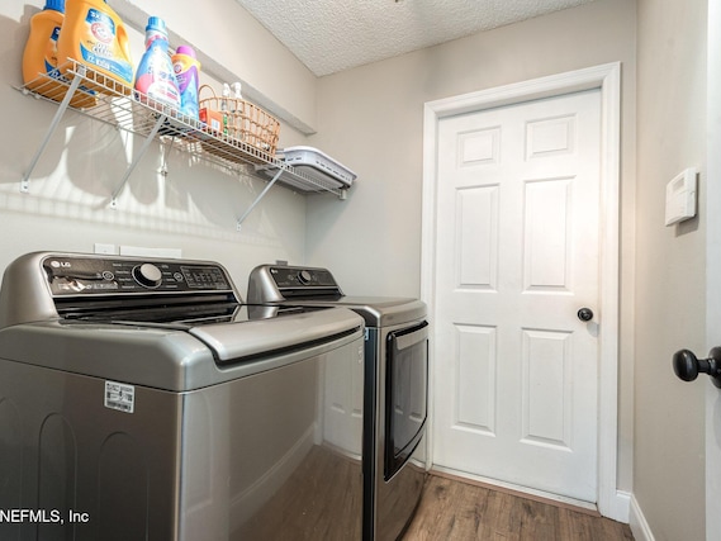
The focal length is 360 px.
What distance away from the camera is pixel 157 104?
3.66ft

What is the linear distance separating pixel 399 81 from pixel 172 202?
1.50 m

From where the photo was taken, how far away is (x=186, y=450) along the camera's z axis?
0.55 meters

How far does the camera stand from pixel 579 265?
181 centimetres

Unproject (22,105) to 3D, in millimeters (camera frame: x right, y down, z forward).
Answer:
(-985, -478, 1028)

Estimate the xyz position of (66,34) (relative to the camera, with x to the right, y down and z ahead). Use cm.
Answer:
(-75, -60, 90)

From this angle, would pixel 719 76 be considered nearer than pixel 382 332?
Yes

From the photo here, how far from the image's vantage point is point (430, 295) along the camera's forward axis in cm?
206

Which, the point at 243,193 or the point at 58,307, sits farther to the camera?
the point at 243,193

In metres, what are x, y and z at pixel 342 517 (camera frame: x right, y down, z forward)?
(-0.05, 0.69, 1.01)

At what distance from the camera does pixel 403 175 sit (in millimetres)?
2164

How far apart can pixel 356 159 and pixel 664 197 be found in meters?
1.56

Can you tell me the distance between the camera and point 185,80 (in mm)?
1263

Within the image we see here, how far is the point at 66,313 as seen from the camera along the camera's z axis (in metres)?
0.82

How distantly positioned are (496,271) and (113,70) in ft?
5.99

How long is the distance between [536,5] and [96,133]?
6.72ft

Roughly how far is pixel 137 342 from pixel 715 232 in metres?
1.02

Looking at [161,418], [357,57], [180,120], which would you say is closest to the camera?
[161,418]

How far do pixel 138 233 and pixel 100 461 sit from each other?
3.17 ft

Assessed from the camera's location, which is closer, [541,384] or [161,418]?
[161,418]

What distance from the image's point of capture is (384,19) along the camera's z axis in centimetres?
188

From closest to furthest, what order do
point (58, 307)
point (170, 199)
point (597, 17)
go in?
point (58, 307) < point (170, 199) < point (597, 17)

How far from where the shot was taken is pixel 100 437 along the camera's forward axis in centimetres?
61
